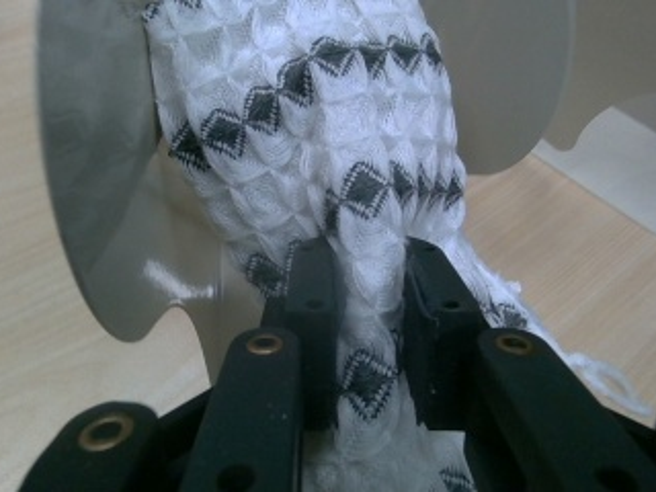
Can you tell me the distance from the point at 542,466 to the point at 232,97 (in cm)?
8.6

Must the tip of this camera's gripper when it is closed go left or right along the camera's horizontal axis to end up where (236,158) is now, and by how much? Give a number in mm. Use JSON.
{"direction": "left", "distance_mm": 28}

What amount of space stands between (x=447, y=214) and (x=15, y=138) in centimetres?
25.2

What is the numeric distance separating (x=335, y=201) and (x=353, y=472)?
5.4 centimetres

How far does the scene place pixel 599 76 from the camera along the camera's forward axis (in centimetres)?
24.0

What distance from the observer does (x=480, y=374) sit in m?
0.071

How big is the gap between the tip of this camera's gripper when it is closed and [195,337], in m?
0.122

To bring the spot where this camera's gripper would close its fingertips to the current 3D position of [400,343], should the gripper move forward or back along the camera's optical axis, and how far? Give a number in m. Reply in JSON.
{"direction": "back", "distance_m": 0.023}

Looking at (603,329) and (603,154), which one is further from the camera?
(603,154)

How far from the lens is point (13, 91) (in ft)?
0.869

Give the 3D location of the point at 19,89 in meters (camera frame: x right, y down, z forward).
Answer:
(-0.188, -0.095, 0.266)

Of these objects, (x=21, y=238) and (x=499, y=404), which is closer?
(x=499, y=404)

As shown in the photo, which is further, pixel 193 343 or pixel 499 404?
pixel 193 343

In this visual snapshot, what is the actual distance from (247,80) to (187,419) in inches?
2.70

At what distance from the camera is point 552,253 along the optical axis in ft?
0.838

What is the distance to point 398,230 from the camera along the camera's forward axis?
0.312ft

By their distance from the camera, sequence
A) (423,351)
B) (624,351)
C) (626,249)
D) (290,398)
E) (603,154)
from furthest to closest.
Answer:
(603,154) > (626,249) > (624,351) > (423,351) > (290,398)

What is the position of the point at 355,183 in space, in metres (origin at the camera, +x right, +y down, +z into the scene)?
(0.006, -0.013, 0.092)

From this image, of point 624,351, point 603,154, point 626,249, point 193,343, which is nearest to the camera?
point 193,343

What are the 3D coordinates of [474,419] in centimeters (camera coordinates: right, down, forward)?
(2.5, 2.9, 7.5)

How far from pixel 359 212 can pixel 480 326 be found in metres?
0.033

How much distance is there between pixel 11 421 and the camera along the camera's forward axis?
0.593 feet

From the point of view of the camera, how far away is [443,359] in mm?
76

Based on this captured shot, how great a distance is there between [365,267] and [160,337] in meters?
0.147

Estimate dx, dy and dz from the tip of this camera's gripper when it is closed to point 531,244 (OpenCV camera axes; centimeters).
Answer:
(10.9, -0.8, 14.3)

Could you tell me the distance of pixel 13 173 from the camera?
23.7 centimetres

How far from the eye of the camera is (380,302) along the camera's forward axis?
3.55 inches
